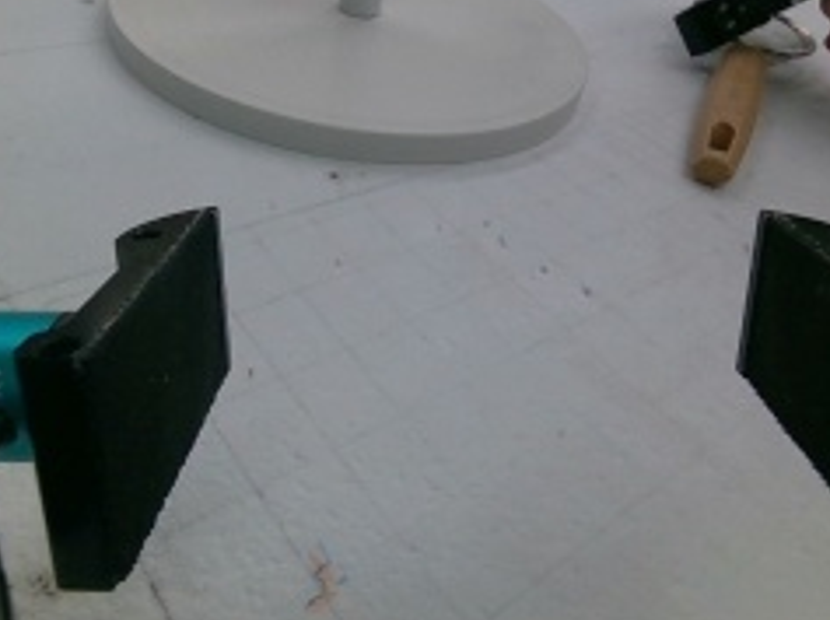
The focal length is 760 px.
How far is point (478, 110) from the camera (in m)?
0.29
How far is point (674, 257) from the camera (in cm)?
25.9
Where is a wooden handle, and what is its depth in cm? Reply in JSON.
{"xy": [737, 85], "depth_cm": 35.4}
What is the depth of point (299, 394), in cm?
18.3
